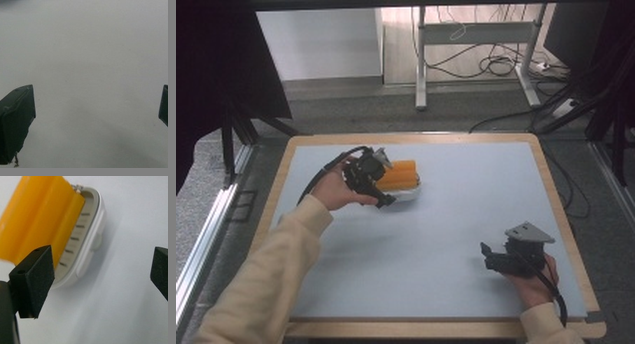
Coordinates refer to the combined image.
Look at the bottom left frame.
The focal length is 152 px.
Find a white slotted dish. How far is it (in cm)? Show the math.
Position in the image: (84, 242)
Opposite edges: (68, 285), (98, 193)
Size in the image = sqrt((98 - 68)^2 + (285 - 193)^2) = 97 px
Physical size ≈ 11.6 cm
Depth = focal length * physical size / size in the image = 152 * 11.6 / 97 = 18.2 cm
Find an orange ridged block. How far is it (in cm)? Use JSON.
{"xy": [36, 218], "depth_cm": 16.4}
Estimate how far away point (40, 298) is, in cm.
8.5
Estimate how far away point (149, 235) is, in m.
0.211
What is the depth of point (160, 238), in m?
0.209
